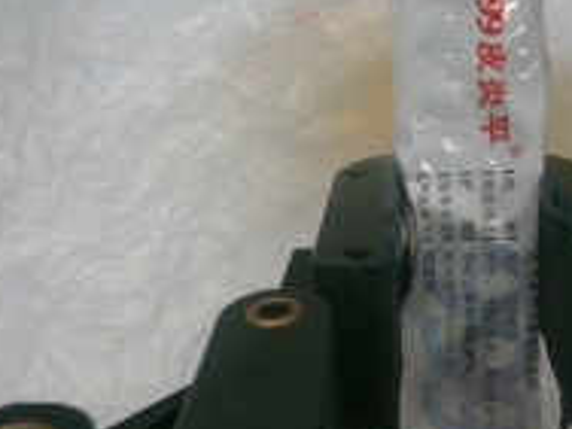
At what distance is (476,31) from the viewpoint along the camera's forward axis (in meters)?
0.084

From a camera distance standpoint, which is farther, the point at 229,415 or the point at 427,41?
the point at 427,41

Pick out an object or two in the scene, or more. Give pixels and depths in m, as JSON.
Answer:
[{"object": "white ointment tube", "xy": [476, 74], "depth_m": 0.085}, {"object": "bag", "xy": [89, 196], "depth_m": 0.190}]

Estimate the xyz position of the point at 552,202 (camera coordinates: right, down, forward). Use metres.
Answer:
(0.037, -0.002, 0.087)

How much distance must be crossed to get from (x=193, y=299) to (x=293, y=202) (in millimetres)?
37

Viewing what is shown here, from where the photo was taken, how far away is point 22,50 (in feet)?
0.753

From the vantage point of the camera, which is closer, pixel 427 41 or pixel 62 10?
pixel 427 41

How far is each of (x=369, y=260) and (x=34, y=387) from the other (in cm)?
10.6

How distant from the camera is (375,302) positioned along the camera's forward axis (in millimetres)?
79

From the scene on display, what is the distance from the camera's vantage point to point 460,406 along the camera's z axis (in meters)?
0.096

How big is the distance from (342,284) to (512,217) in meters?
0.028

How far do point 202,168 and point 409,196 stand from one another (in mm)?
103

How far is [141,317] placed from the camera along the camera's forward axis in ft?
0.540

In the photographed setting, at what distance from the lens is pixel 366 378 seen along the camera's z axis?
81 mm

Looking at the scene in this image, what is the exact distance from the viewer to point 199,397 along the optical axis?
0.065 m

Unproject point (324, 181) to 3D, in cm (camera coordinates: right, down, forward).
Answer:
(1.1, -0.9, 18.3)

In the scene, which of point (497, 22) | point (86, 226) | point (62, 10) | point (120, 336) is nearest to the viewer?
point (497, 22)

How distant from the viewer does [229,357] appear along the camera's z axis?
0.071 metres
